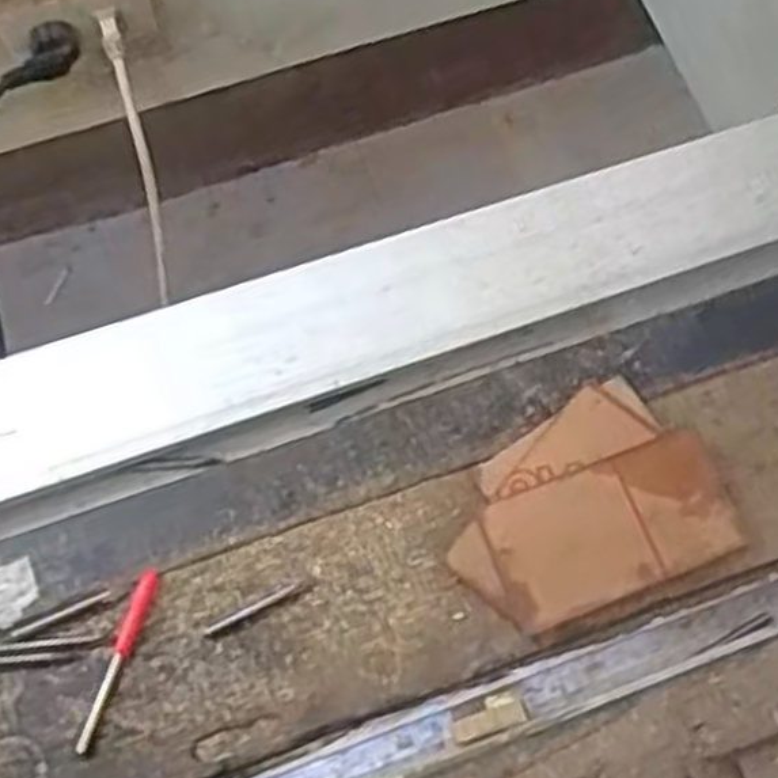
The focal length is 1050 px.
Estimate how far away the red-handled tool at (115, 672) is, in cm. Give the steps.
Edge pixels: (154, 570), (77, 756)
True size across the view ≈ 5.4 cm
Apparent size = √((154 - 77)² + (756 - 570)²) = 201 px
Distance = focal length × true size / apparent size = 1050 × 5.4 / 201 = 28.2 cm
